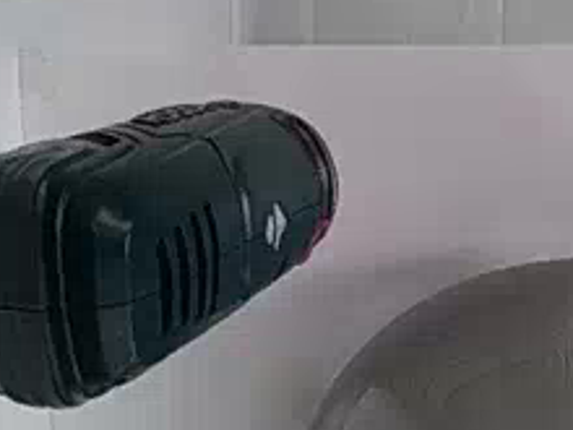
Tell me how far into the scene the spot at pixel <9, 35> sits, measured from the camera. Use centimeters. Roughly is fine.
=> From the lens, the spot at pixel <9, 35> is about 32 cm away.
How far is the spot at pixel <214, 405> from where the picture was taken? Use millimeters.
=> Relative to the camera, the spot at pixel <214, 405> sits at a depth of 337 mm.
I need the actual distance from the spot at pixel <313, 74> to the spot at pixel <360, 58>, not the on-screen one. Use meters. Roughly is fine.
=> A straight line from the spot at pixel <313, 74> to the spot at pixel <360, 58> would be 0.03 m long.
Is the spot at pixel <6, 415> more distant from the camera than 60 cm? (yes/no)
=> No.
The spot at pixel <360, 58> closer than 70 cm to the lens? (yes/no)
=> Yes.
